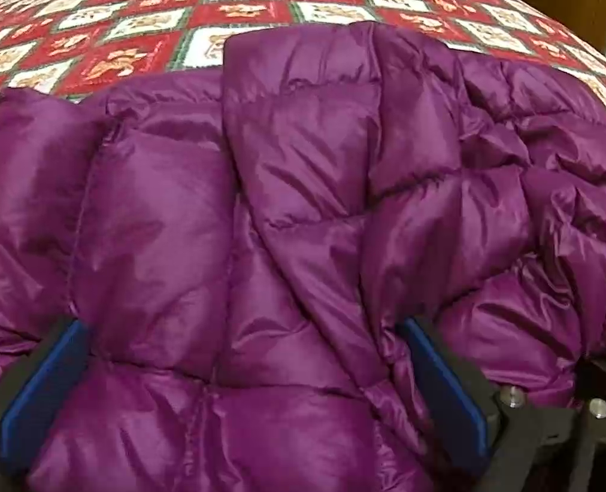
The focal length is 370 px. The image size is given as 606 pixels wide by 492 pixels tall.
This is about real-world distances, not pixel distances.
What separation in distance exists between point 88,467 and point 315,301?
0.264ft

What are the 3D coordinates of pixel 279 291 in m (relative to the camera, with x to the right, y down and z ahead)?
(-0.007, 0.014, 0.113)

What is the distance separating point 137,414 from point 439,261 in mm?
102

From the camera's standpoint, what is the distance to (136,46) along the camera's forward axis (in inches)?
10.15

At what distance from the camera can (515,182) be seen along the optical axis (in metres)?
0.13

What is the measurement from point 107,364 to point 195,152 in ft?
0.27

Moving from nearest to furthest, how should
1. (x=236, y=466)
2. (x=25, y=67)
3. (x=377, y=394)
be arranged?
(x=236, y=466)
(x=377, y=394)
(x=25, y=67)

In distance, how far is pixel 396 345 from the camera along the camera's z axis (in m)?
0.11

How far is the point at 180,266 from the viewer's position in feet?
0.35

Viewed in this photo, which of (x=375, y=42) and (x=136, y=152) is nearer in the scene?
(x=136, y=152)

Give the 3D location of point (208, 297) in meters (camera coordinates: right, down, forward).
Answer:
(-0.028, 0.016, 0.108)

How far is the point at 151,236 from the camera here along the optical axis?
0.357ft

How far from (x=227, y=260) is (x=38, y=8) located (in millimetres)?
631

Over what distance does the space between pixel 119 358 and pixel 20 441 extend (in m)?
0.04

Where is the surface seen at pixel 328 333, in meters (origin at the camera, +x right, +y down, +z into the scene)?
(0.008, 0.026, 0.108)

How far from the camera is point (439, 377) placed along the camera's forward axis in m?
0.09

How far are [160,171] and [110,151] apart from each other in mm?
24

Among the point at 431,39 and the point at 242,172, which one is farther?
the point at 431,39

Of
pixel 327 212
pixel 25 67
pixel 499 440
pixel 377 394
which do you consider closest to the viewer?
pixel 499 440

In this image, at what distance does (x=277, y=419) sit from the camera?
0.09 meters

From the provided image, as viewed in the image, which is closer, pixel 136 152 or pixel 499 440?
pixel 499 440

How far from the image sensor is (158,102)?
5.99 inches

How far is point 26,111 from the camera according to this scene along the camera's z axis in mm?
101
